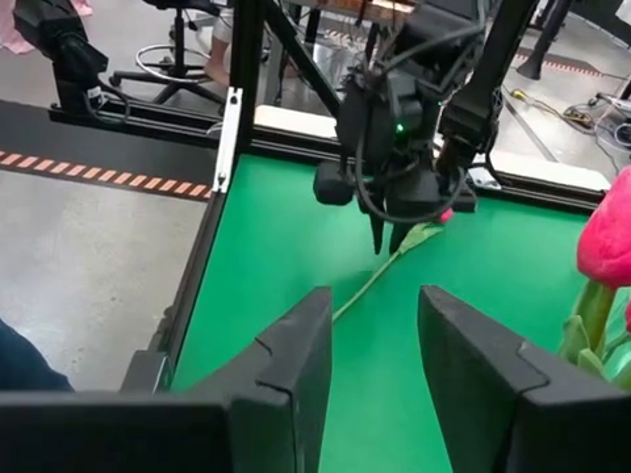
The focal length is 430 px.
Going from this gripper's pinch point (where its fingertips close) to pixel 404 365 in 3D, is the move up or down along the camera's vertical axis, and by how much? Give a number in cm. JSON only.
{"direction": "down", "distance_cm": 11.9}

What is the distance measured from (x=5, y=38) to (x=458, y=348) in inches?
138.60

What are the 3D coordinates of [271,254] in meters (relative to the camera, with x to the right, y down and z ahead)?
(-0.054, 0.022, 0.540)

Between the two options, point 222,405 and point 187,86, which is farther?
point 187,86

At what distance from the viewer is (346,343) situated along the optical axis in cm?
45.7

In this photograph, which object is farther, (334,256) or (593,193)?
(593,193)

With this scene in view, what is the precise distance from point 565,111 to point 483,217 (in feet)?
12.31

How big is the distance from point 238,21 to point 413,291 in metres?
0.42

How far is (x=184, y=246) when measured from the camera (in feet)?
5.54

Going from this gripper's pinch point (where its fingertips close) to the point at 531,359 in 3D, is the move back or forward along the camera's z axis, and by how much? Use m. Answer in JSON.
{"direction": "back", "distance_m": 0.044}

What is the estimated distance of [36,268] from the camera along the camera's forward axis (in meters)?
1.49

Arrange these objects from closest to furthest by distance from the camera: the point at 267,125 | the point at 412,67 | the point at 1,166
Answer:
the point at 412,67 < the point at 267,125 < the point at 1,166

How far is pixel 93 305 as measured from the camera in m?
1.42

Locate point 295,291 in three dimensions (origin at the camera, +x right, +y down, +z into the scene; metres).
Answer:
(-0.023, 0.064, 0.502)

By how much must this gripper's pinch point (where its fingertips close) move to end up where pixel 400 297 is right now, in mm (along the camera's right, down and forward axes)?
(90, 58, 414)

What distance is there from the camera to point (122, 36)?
2936 mm

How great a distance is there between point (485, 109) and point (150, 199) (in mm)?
1681

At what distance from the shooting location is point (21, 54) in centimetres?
266.1

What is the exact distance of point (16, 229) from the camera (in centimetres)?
160.6

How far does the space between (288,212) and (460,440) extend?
1.765 feet

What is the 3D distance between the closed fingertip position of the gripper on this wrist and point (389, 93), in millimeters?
293

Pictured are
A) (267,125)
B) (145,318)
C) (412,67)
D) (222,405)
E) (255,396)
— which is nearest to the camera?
(222,405)

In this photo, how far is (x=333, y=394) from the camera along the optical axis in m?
0.41

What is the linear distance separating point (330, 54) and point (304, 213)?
258.3 cm

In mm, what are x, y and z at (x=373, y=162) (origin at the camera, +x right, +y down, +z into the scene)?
(57, -72, 407)

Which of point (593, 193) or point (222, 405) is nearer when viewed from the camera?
point (222, 405)

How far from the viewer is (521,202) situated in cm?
74.7
